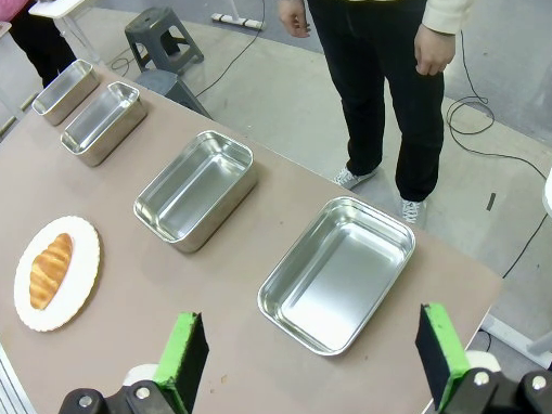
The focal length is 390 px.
[request] please estimate depth for pixel column 332, row 11
1) 32.6 in
2) 50.9 in
[reply] 1
[request] Tell me by how much pixel column 203, row 180 is farther from the camera than pixel column 467, row 308.
1) 8.3 in
2) 17.7 in
[reply] 1
[request] What distance separates pixel column 257, row 164 from the camera?
1) 12.5 in
2) 49.5 in
3) 98.7 in
4) 24.8 in
[reply] 4
[request] Pixel column 520, row 157 — depth?
1) 150.7 in
2) 242.2 in
3) 93.7 in
4) 58.3 in
[reply] 4
[request] How much distance separates the camera from pixel column 380, row 17?
1) 306.4 in
2) 141.2 in
3) 30.0 in
4) 65.0 in
[reply] 3
[request] So how far away from us is pixel column 450, row 269 in this picture?
1) 3.7 in
2) 18.3 in
3) 10.8 in
4) 6.4 in
[reply] 2
[request] Please compute the straight-line distance between pixel column 257, row 164 and pixel column 520, row 157.
1) 119.4 in
2) 55.1 in
[reply] 2
